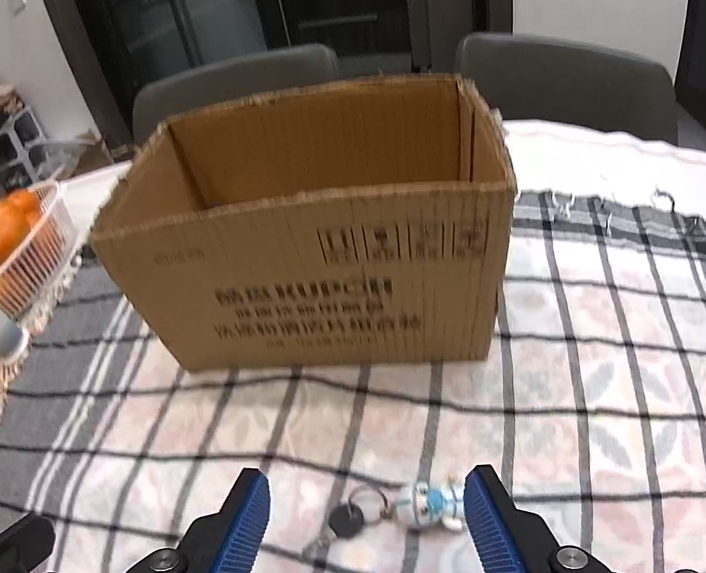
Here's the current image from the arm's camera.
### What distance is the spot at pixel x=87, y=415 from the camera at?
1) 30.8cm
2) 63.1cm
1

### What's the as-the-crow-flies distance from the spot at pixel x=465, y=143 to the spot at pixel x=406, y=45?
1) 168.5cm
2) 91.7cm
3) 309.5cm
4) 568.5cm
3

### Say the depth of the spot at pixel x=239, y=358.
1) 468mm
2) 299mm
2

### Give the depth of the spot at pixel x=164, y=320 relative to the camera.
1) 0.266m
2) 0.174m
1

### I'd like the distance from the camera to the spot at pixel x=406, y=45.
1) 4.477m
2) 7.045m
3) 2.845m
3

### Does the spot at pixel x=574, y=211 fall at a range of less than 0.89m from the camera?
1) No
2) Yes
2

